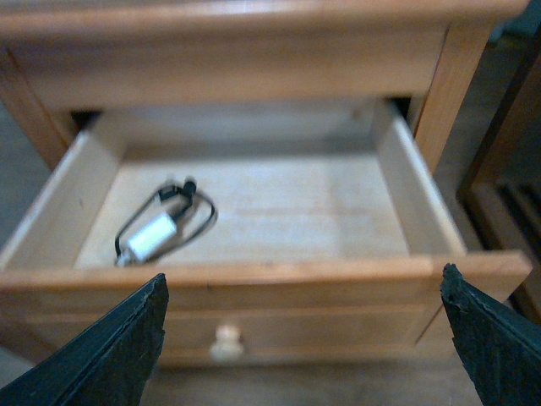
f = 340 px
Find the distance between pixel x=109, y=30 and the camera.

11 inches

How far from the camera would you say the open drawer near x=279, y=275 is?

8 inches

What's the length of the vector from pixel x=243, y=87 to the open drawer near x=279, y=275?

8 inches

